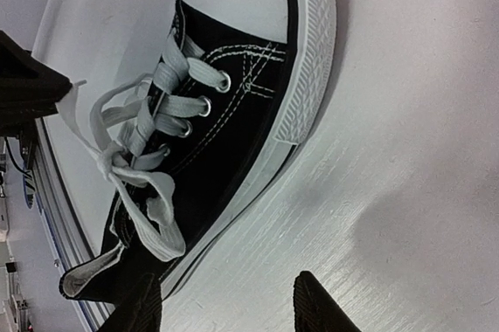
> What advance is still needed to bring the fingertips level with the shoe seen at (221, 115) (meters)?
Approximately 0.057 m.
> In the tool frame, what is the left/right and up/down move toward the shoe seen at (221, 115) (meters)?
Left: 0.005 m, up: 0.037 m.
